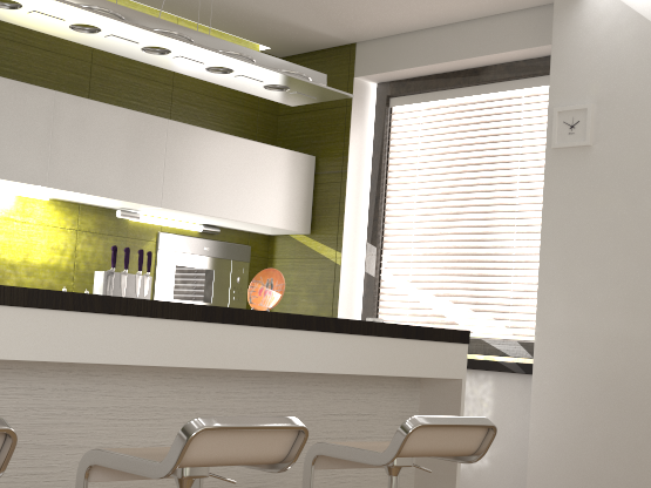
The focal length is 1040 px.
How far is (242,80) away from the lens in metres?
3.85

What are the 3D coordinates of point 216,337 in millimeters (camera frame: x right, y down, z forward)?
(-342, 292, 3237)

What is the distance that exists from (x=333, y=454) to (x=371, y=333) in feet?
2.40

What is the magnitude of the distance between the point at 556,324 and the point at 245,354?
1.77 metres

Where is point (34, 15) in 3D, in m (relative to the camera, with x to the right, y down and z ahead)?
(-0.90, -0.70, 3.17)

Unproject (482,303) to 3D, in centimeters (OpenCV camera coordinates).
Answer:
(77, 29, 520)

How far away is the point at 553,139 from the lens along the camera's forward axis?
4.67m

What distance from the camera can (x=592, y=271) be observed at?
4.50 metres

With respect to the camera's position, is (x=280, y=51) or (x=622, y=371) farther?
(x=280, y=51)

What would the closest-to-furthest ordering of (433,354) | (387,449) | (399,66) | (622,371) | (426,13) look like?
(387,449), (433,354), (622,371), (426,13), (399,66)

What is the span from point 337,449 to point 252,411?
0.58m

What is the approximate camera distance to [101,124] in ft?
15.5

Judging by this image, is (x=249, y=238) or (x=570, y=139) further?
(x=249, y=238)

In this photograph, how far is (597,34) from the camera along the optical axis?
4.62 metres

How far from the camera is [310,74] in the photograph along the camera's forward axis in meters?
3.99

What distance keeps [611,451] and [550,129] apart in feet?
4.64

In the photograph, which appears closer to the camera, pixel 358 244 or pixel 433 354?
pixel 433 354

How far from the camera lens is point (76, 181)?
181 inches

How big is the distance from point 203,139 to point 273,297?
1.38 meters

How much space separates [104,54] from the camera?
5136mm

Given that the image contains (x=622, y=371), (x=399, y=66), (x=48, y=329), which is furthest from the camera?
(x=399, y=66)

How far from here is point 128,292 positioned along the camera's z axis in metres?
5.04

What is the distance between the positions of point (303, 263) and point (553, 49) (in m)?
1.81
